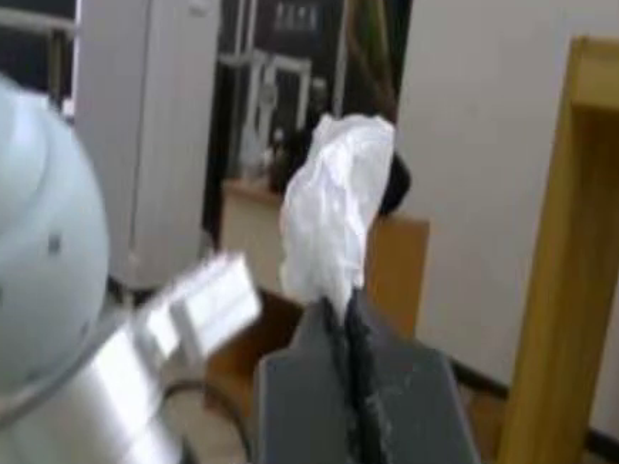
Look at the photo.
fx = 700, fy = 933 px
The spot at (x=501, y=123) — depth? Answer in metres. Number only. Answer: 2.22
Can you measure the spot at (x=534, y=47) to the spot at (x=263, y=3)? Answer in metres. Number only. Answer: 1.85
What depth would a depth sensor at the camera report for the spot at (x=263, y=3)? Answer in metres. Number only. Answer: 3.68
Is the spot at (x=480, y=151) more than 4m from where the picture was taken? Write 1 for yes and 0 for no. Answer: 0
